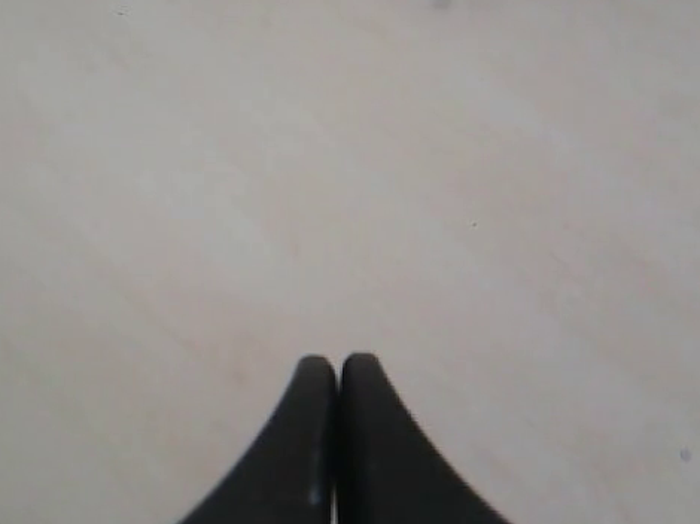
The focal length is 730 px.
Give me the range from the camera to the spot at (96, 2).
About 0.38 m

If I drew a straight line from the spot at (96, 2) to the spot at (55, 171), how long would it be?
About 0.10 m

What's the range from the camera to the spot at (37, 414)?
About 0.31 m

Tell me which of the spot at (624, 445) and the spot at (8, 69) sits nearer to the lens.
The spot at (624, 445)

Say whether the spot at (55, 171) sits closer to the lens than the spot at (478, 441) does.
No

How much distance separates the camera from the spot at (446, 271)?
About 0.32 m

